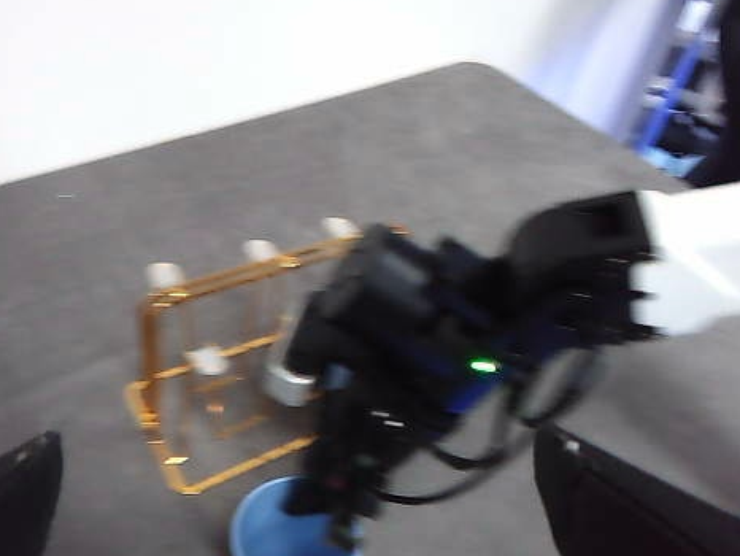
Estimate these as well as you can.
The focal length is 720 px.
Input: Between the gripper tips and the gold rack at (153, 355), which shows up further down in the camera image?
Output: the gripper tips
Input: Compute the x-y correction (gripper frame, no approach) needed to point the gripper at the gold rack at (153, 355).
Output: 11.2 cm to the left, then 15.7 cm down
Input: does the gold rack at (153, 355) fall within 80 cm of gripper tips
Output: yes
